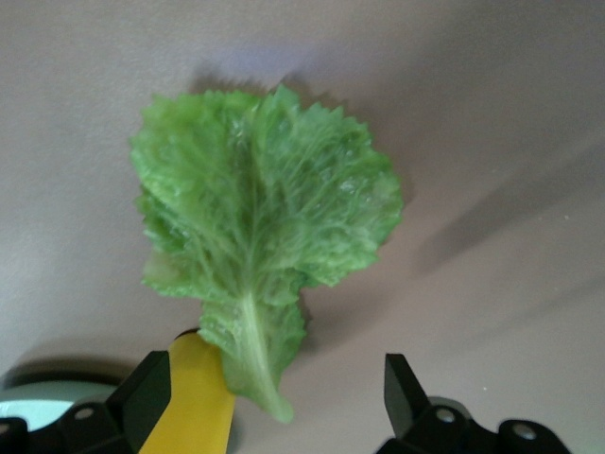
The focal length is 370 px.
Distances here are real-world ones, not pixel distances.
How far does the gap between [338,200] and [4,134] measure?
0.475 feet

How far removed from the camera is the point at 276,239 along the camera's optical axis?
159mm

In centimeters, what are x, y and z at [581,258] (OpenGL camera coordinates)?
(14.2, -1.6, -18.6)

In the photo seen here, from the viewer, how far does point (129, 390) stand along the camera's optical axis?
11.8 centimetres

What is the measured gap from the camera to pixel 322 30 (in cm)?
12.8

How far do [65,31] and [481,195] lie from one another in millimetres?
179

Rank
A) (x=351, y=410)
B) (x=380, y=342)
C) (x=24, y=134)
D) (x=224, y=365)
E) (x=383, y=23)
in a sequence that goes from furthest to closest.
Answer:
(x=351, y=410) → (x=380, y=342) → (x=224, y=365) → (x=24, y=134) → (x=383, y=23)

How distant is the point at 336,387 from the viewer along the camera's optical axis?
0.261 meters

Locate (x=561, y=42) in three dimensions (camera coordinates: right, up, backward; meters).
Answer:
(0.091, 0.066, -0.128)

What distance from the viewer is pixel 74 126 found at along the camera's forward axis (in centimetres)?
15.1

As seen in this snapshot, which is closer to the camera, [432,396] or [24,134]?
[24,134]

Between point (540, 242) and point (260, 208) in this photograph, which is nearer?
point (260, 208)

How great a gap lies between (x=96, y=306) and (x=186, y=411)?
85 millimetres

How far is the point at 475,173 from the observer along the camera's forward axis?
159 millimetres

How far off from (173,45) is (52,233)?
118mm

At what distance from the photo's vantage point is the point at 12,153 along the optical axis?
159 millimetres

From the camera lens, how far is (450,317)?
0.704 ft

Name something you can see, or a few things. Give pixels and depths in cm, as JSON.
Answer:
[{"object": "lettuce leaf", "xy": [260, 235], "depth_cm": 15.9}]
